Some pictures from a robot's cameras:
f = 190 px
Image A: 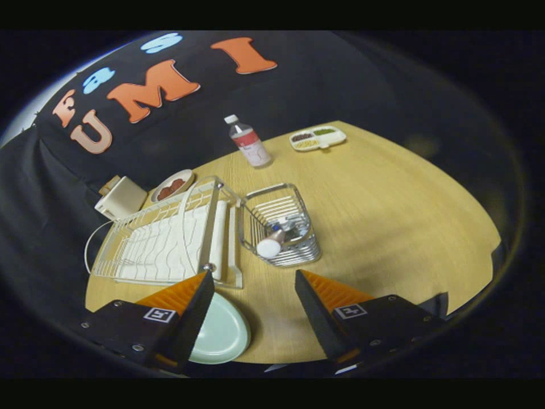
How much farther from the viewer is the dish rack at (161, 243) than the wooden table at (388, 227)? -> 150 millimeters
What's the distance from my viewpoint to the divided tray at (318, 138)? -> 491 millimeters
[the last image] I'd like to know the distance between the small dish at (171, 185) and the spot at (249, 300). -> 569 millimeters
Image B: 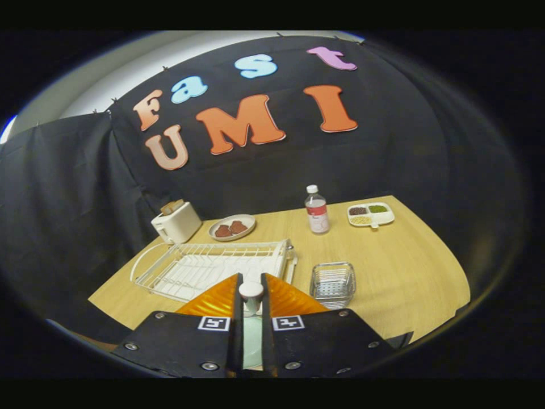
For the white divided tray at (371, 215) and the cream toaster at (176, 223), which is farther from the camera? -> the cream toaster
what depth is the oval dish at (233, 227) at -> 728 millimeters
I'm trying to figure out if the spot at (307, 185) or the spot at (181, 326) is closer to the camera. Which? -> the spot at (181, 326)
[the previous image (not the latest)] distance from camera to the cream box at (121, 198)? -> 549 millimeters
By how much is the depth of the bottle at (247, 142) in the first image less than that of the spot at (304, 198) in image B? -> 420 millimeters
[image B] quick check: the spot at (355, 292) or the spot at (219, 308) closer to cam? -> the spot at (219, 308)
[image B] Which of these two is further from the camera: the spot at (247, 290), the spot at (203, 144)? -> the spot at (203, 144)
